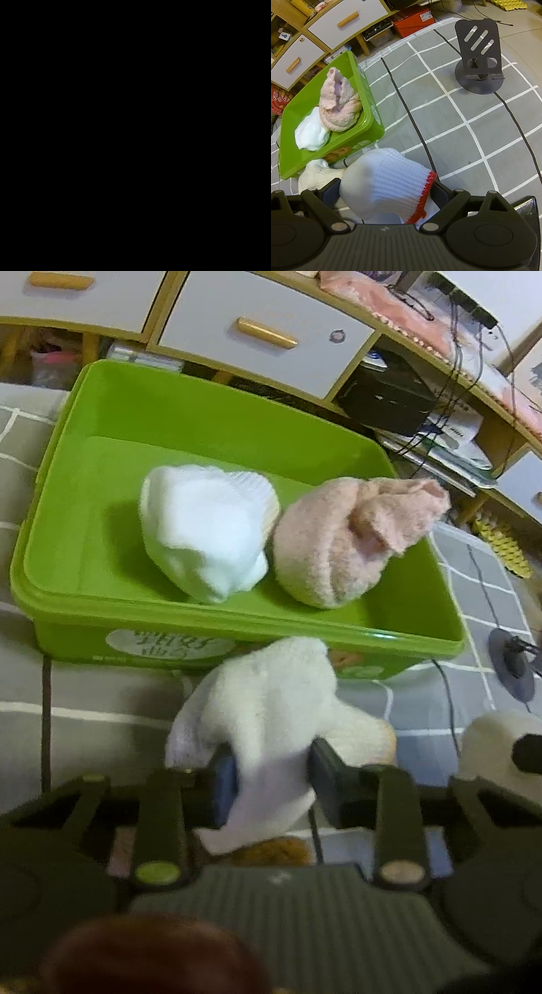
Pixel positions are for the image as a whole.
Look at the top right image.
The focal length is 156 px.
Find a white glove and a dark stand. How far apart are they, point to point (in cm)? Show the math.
White glove: pixel (383, 183), depth ≈ 10.9 cm
Dark stand: pixel (478, 60), depth ≈ 15.3 cm
Gap across the image ≈ 18.4 cm
Depth gap = 15.3 − 10.9 = 4.4 cm
Total distance = √(gap across the image² + depth gap²) = √(18.4² + 4.4²) = 18.9 cm
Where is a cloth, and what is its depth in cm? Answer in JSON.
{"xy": [466, 135], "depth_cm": 19.5}
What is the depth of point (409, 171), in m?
0.114
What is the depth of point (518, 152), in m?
0.151
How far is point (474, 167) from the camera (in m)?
0.180
